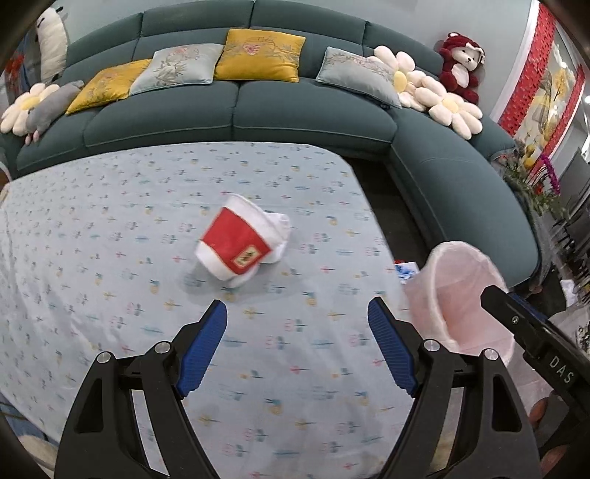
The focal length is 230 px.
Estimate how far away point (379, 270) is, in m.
0.30
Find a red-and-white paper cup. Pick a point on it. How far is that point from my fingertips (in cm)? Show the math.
Where the fingertips would meet: at (295, 298), depth ≈ 13.1 cm
Red-and-white paper cup: at (242, 235), depth ≈ 23.2 cm
Forward = object depth - fingertip depth = 23.2 - 13.1 = 10.1 cm
Right of the fingertips ≈ -5.5 cm
Down from the fingertips ≈ -3.9 cm
Straight-line distance = sqrt(forward^2 + right^2 + down^2) = sqrt(10.1^2 + (-5.5)^2 + (-3.9)^2) = 12.1 cm
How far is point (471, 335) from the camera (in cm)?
34.0
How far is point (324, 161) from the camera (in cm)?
44.1
